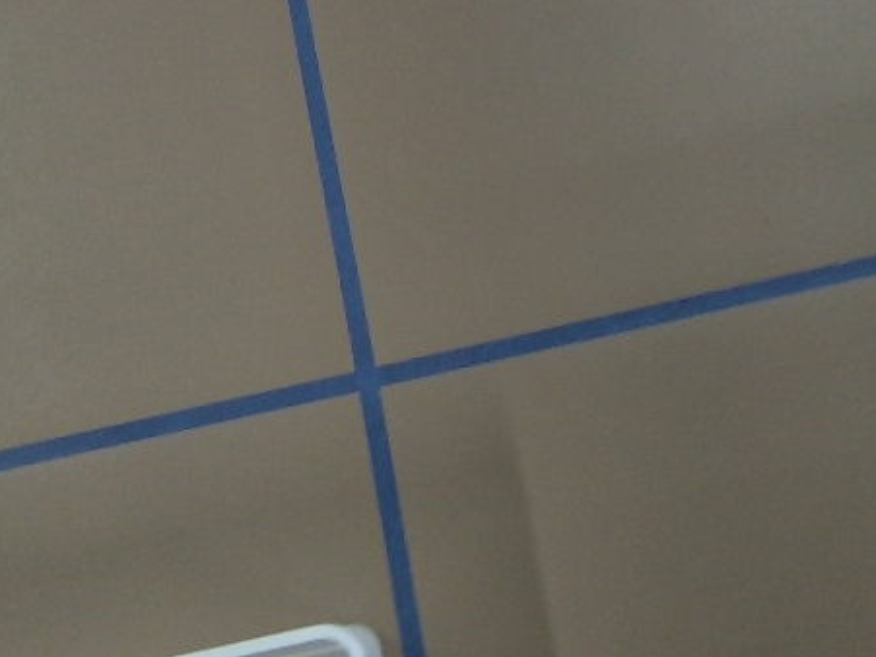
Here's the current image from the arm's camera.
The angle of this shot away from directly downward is 11°.
